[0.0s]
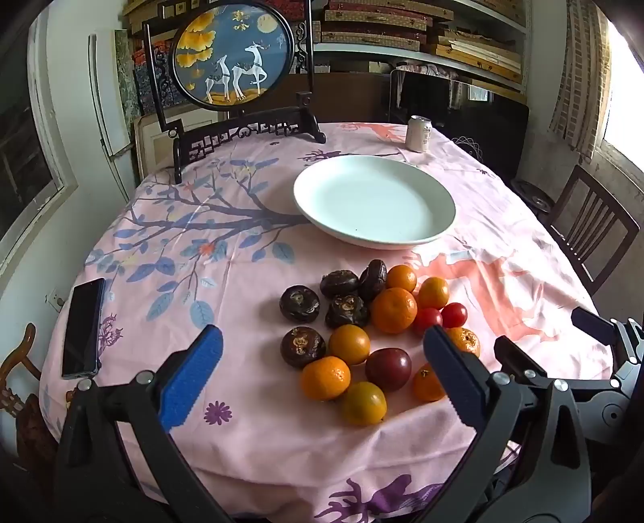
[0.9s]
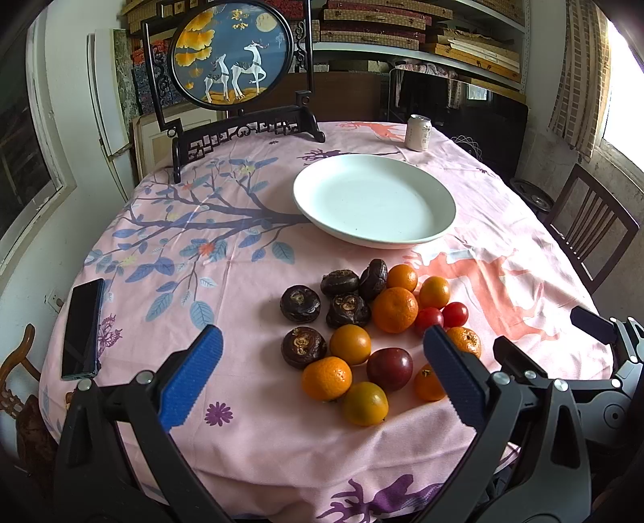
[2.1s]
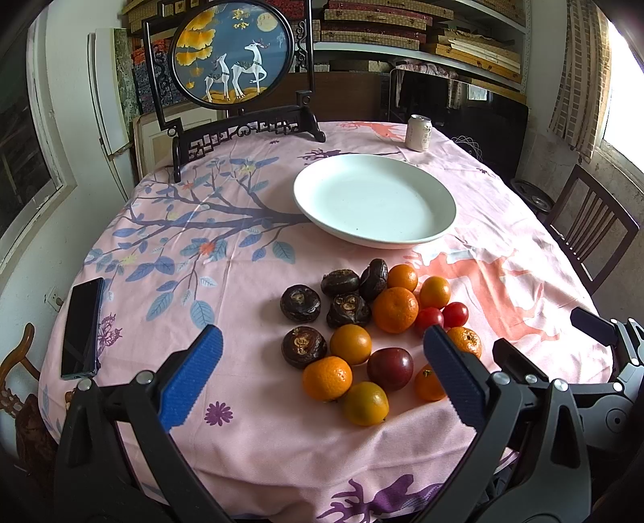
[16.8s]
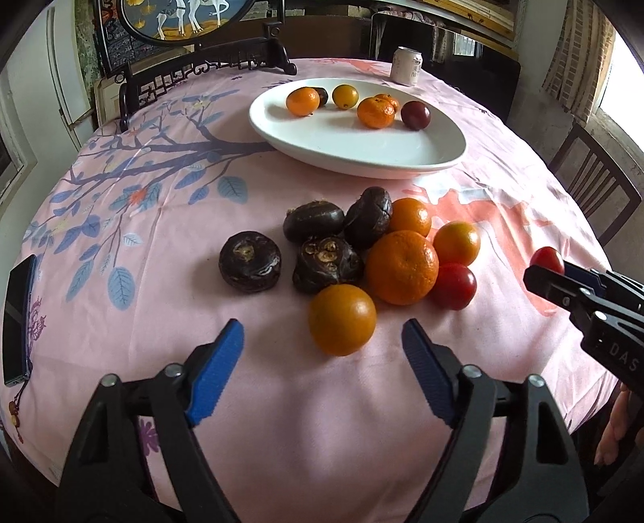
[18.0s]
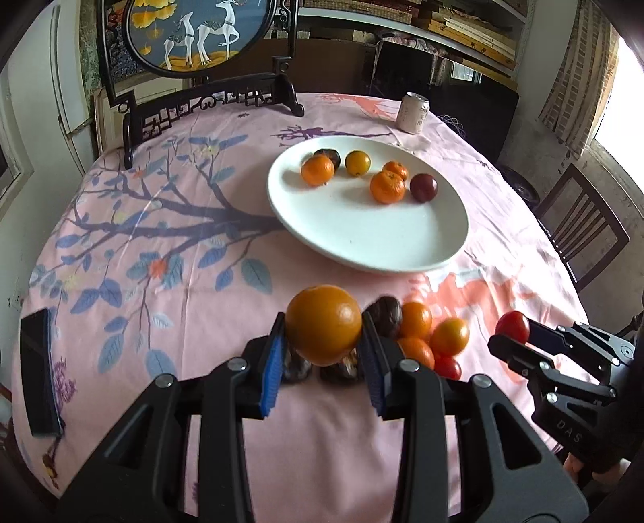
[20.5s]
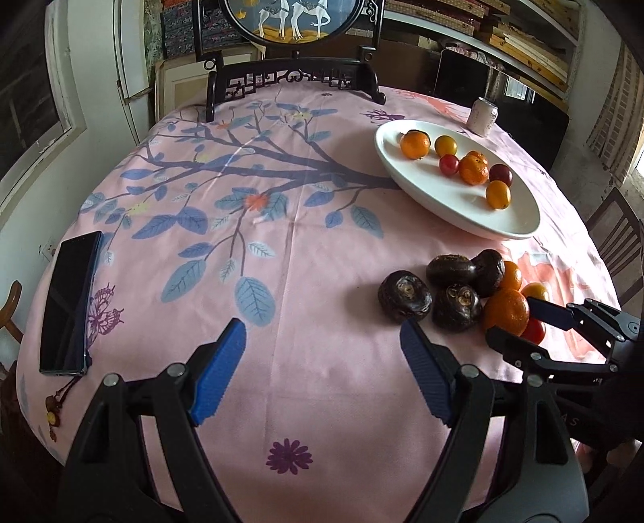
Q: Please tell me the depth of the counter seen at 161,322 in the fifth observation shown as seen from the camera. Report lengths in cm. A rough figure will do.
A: around 19 centimeters
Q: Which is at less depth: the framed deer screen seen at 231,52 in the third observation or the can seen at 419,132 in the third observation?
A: the framed deer screen
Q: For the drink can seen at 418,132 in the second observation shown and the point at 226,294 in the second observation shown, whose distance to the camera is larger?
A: the drink can seen at 418,132 in the second observation shown
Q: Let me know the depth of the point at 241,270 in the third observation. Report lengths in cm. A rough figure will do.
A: around 29 centimeters
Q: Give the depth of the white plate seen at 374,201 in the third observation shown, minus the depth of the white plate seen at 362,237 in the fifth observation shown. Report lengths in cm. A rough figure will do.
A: 12 centimeters
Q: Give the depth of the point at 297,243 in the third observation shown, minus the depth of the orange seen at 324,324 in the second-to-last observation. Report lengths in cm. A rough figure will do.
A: 23 centimeters
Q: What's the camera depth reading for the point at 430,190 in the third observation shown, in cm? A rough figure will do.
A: around 40 centimeters
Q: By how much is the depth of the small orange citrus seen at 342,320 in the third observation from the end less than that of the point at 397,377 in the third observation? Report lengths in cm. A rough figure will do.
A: 6 centimeters
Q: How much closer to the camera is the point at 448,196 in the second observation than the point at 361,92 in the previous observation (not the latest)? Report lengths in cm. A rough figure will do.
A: 67 centimeters
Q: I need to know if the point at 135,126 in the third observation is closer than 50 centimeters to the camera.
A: no
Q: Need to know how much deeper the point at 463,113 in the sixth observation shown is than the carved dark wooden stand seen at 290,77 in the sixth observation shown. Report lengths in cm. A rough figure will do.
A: around 12 centimeters
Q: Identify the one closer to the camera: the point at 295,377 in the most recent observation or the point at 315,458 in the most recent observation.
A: the point at 315,458 in the most recent observation
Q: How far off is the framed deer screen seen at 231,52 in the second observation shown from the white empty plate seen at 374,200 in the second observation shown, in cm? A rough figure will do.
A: around 48 centimeters
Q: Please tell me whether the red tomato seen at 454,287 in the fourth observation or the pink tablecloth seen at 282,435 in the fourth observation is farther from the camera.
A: the red tomato
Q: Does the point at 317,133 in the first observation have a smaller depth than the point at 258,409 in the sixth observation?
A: no
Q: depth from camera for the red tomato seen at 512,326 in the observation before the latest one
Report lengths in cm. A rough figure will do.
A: around 13 centimeters
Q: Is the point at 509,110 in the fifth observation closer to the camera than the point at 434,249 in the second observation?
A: no
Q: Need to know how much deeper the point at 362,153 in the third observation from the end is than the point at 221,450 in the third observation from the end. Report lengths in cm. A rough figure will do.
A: around 14 centimeters
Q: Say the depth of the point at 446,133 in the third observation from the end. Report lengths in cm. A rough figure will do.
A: around 26 centimeters
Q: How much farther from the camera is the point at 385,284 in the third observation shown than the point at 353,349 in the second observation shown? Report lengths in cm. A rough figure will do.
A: 5 centimeters
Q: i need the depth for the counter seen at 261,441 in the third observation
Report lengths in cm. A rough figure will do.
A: around 16 centimeters
